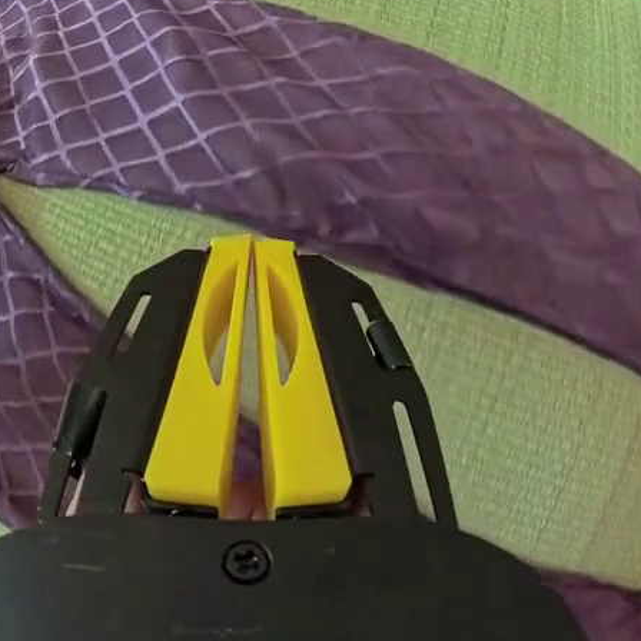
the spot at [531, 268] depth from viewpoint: 7.9 inches
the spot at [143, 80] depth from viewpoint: 8.2 inches
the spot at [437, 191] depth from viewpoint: 8.0 inches
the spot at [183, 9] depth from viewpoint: 8.2 inches
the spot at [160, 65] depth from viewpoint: 8.1 inches
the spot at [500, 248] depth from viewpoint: 7.9 inches
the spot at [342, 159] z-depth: 8.0 inches
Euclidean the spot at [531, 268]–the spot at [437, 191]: 2.6 inches
